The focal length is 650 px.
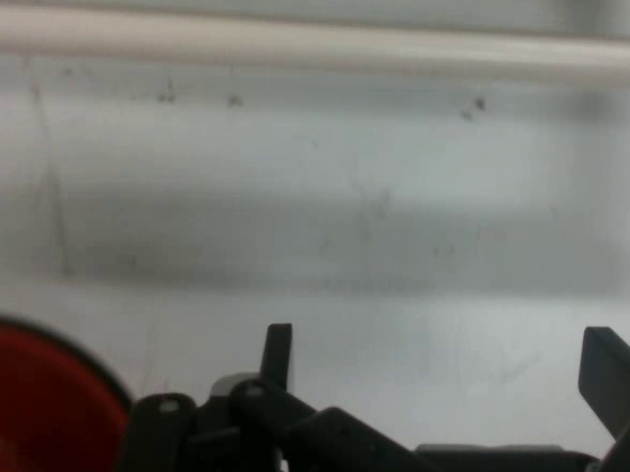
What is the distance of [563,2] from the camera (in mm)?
312

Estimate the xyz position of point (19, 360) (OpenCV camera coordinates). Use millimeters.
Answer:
(-98, 41, 219)

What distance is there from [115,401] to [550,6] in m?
0.262

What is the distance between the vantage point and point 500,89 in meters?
0.311

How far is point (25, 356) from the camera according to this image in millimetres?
218

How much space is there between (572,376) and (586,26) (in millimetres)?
166

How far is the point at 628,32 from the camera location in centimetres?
31.2

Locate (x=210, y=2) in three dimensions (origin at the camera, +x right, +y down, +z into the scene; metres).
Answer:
(-0.049, -0.110, 0.305)

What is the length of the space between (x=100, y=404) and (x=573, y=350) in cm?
20.3

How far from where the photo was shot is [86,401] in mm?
216

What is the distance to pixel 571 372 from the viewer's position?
292 millimetres

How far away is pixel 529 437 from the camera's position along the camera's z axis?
0.934 feet

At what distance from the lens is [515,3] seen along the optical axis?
12.27 inches

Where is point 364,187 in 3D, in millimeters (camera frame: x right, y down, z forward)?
(23, -23, 302)

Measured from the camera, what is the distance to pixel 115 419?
8.23 inches
